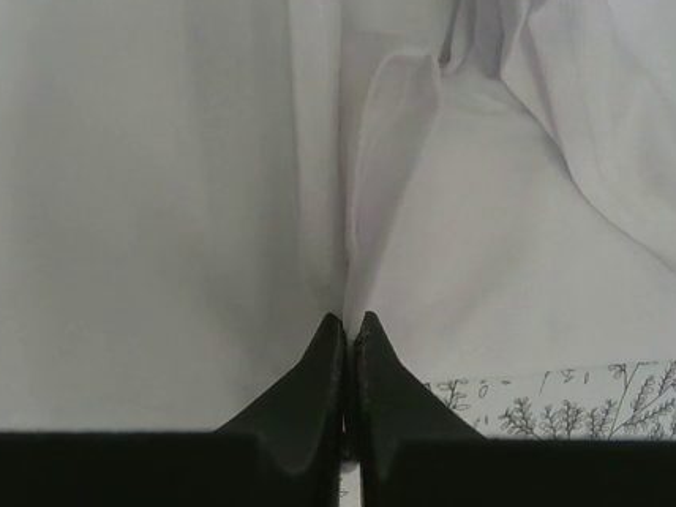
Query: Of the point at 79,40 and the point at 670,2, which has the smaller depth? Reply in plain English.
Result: Going with the point at 79,40.
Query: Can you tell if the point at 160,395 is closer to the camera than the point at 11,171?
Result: No
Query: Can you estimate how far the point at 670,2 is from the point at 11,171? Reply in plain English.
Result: Best guess: 0.220 metres.
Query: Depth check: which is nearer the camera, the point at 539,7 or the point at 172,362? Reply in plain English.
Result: That would be the point at 539,7.
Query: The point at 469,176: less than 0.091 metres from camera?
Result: No
